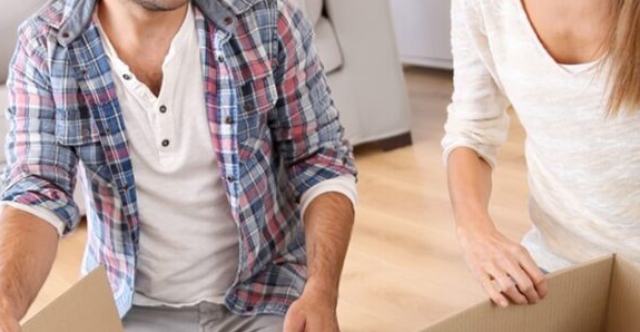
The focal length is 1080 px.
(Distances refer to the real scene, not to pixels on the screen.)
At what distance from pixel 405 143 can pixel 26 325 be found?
2.50 metres

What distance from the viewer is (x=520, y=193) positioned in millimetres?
2770

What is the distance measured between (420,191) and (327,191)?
5.18 ft

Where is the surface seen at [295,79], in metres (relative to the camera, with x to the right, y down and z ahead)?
(-0.03, -0.12, 1.47)

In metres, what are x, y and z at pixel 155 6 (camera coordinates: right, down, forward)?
(-0.21, -0.21, 1.39)

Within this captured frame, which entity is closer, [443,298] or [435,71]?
[443,298]

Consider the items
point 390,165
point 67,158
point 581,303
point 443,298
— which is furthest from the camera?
point 390,165

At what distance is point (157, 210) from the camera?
1.46 m

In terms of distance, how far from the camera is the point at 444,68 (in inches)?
162

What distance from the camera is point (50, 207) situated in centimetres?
134

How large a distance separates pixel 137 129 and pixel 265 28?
220mm

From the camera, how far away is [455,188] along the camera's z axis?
4.33ft

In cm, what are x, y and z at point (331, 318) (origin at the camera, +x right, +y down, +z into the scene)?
(1, 17, 120)

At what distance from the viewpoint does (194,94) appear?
144 centimetres

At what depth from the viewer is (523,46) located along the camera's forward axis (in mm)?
1255

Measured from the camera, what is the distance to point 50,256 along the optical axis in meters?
1.32

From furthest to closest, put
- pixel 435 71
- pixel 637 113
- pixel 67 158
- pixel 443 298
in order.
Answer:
1. pixel 435 71
2. pixel 443 298
3. pixel 67 158
4. pixel 637 113

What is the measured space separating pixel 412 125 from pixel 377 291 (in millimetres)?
1201

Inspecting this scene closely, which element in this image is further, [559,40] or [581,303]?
[559,40]

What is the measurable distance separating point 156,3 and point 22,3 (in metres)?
2.30

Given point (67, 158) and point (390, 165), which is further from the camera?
point (390, 165)

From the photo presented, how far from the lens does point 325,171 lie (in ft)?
4.78

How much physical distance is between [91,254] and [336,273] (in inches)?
16.4
